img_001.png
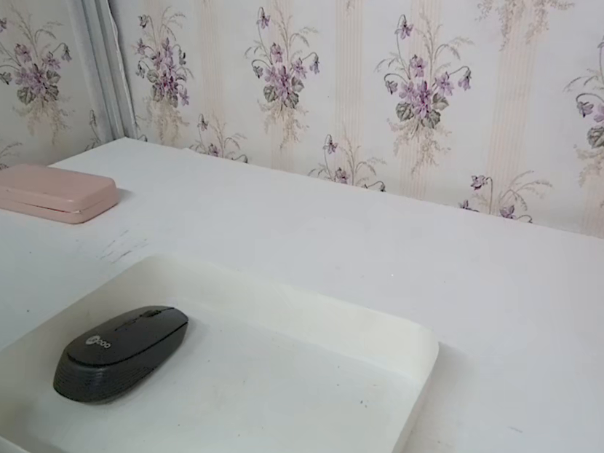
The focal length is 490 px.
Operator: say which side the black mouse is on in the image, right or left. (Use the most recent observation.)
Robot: left
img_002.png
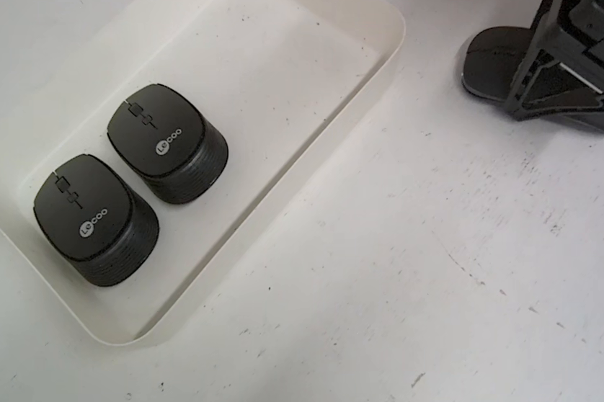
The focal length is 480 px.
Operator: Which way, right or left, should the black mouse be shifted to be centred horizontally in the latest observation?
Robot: right
